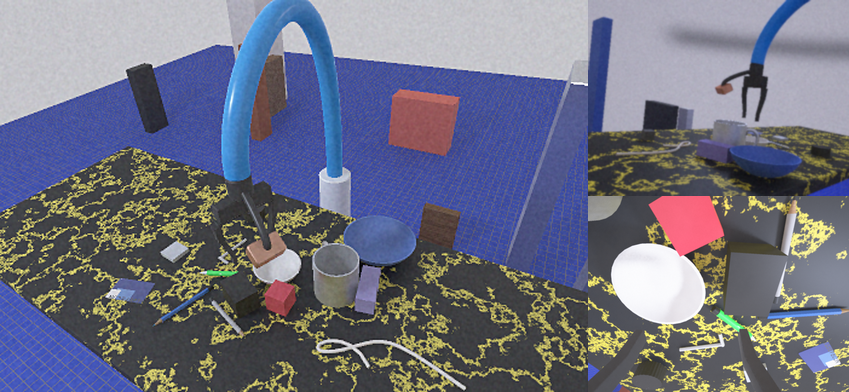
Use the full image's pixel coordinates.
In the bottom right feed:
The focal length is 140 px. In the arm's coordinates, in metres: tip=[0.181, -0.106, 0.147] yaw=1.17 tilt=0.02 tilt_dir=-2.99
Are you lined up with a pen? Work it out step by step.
Pen: at (728, 320)
Going straight down, the gripper lands at: (700, 294)
Error right in the image ≈ 0.037 m
Error up in the image ≈ -0.052 m
Image right, in the arm's axes = (cos(yaw), sin(yaw)) = (cos(1.17), sin(1.17)) = (0.390, 0.921)
Image up, in the arm's axes = (-sin(yaw), cos(yaw)) = (-0.921, 0.390)
Move = error right * image right + error up * image up = 0.037 * (0.390, 0.921) + (-0.052) * (-0.921, 0.390) = (0.062, 0.014) m
New position = tip + move = (0.181, -0.106) + (0.062, 0.014) = (0.243, -0.092) m
Distance to move = sqrt(0.062^2 + 0.014^2) = 0.064 m
Lined up (within 0.02 m)? 0.064 >= 0.02, so no
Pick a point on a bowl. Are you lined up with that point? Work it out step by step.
Bowl: at (658, 283)
Going straight down, the gripper lands at: (700, 294)
Error right in the image ≈ -0.056 m
Error up in the image ≈ 0.006 m
Image right, in the arm's axes = (cos(yaw), sin(yaw)) = (cos(1.17), sin(1.17)) = (0.390, 0.921)
Image up, in the arm's axes = (-sin(yaw), cos(yaw)) = (-0.921, 0.390)
Move = error right * image right + error up * image up = -0.056 * (0.390, 0.921) + 0.006 * (-0.921, 0.390) = (-0.027, -0.049) m
New position = tip + move = (0.181, -0.106) + (-0.027, -0.049) = (0.154, -0.155) m
Distance to move = sqrt((-0.027)^2 + (-0.049)^2) = 0.056 m
Lined up (within 0.02 m)? 0.056 >= 0.02, so no
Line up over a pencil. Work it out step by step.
Pencil: at (804, 313)
Going straight down, the gripper lands at: (700, 294)
Error right in the image ≈ 0.145 m
Error up in the image ≈ -0.041 m
Image right, in the arm's axes = (cos(yaw), sin(yaw)) = (cos(1.17), sin(1.17)) = (0.390, 0.921)
Image up, in the arm's axes = (-sin(yaw), cos(yaw)) = (-0.921, 0.390)
Move = error right * image right + error up * image up = 0.145 * (0.390, 0.921) + (-0.041) * (-0.921, 0.390) = (0.094, 0.118) m
New position = tip + move = (0.181, -0.106) + (0.094, 0.118) = (0.275, 0.012) m
Distance to move = sqrt(0.094^2 + 0.118^2) = 0.151 m
Lined up before moving (within 0.02 m)? 0.151 >= 0.02, so no
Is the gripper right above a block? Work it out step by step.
Block: at (751, 278)
Going straight down, the gripper lands at: (700, 294)
Error right in the image ≈ 0.053 m
Error up in the image ≈ 0.032 m
Image right, in the arm's axes = (cos(yaw), sin(yaw)) = (cos(1.17), sin(1.17)) = (0.390, 0.921)
Image up, in the arm's axes = (-sin(yaw), cos(yaw)) = (-0.921, 0.390)
Move = error right * image right + error up * image up = 0.053 * (0.390, 0.921) + 0.032 * (-0.921, 0.390) = (-0.009, 0.061) m
New position = tip + move = (0.181, -0.106) + (-0.009, 0.061) = (0.172, -0.045) m
Distance to move = sqrt((-0.009)^2 + 0.061^2) = 0.062 m
Lined up (within 0.02 m)? 0.062 >= 0.02, so no
